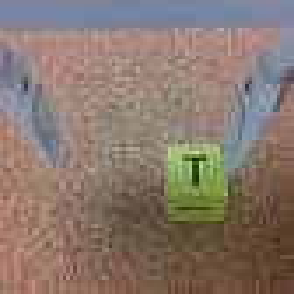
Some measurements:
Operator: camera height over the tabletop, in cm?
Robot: 21.3cm
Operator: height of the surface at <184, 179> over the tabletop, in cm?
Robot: 3.3cm
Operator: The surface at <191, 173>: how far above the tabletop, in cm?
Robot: 3.3cm
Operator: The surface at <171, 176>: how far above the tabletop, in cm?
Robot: 3.3cm
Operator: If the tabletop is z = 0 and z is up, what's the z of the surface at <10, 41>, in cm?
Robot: 0.0cm
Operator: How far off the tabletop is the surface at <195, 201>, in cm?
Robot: 2.5cm
